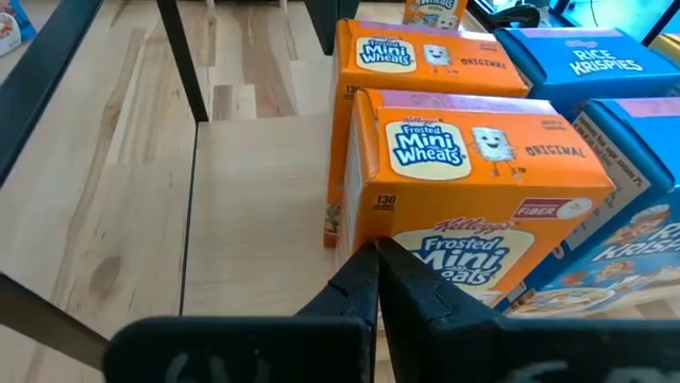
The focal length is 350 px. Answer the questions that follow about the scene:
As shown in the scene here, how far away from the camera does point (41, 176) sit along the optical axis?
0.934ft

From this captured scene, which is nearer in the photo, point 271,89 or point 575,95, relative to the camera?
point 575,95

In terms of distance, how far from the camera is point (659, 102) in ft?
0.419

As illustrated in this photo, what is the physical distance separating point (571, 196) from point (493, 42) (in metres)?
0.082

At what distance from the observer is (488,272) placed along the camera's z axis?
127 millimetres

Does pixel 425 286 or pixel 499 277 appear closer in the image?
pixel 425 286

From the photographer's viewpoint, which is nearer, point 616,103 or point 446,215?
point 446,215

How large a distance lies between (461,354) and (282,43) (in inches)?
18.75

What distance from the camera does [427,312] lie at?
0.204 feet

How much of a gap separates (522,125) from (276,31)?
446 millimetres

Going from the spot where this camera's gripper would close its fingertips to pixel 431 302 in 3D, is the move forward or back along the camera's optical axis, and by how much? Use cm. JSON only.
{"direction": "back", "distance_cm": 4.3}

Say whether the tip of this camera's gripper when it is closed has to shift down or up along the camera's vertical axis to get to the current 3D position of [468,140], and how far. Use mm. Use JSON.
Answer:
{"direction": "up", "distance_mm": 34}

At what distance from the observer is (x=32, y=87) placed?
8.1 centimetres

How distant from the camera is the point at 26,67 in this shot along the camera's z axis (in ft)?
0.280

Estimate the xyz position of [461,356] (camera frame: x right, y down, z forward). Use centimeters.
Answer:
(1.5, 2.2, 4.6)

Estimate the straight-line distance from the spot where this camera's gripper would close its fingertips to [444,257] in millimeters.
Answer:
25

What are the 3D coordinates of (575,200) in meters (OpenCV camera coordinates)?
(0.066, 0.002, 0.099)

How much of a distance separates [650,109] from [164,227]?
294mm

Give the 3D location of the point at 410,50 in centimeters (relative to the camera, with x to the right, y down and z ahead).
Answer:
(2.6, -5.6, 13.7)

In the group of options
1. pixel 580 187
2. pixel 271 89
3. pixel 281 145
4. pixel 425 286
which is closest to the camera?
pixel 425 286

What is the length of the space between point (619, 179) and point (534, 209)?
0.138 ft

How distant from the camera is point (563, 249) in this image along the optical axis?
14.1 cm

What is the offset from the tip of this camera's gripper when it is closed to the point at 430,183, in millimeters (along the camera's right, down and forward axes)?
(12, -21, -17)

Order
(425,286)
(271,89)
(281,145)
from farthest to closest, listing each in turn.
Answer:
(271,89) → (281,145) → (425,286)

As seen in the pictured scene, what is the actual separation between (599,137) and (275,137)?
0.215 metres

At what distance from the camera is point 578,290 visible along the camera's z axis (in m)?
0.164

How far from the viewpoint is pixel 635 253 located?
0.138 m
